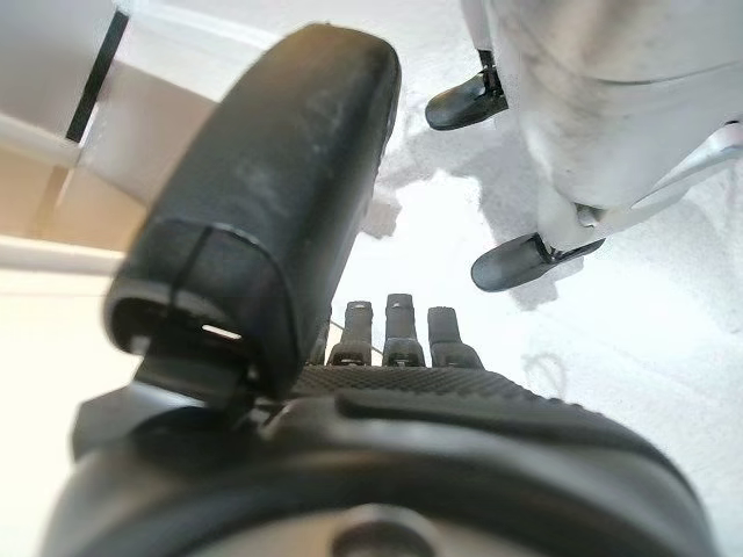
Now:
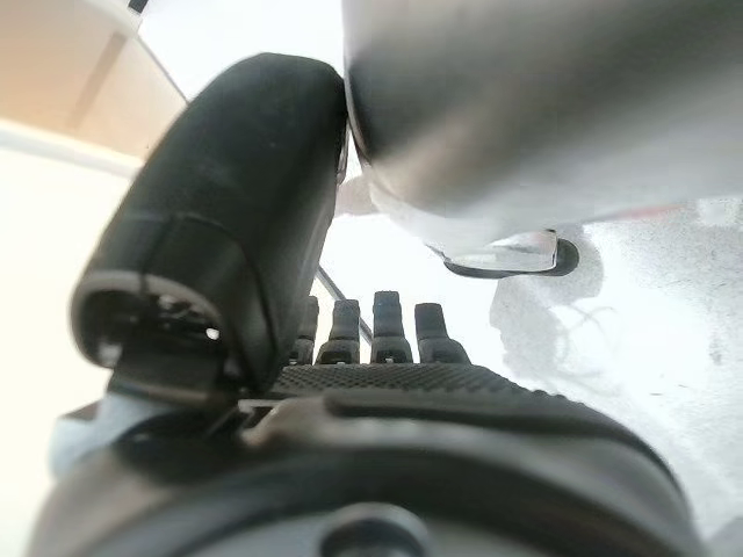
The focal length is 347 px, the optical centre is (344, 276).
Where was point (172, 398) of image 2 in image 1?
moved
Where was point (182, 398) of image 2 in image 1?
moved
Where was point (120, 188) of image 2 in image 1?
hidden
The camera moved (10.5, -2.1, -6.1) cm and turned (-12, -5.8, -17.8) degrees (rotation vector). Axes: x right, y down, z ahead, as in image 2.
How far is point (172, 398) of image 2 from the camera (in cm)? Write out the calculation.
Same point in image 1: it moved, so can't triangulate
Depth ≈ 5.3 cm
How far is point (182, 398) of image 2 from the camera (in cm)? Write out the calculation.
Same point in image 1: it moved, so can't triangulate
Depth ≈ 5.3 cm
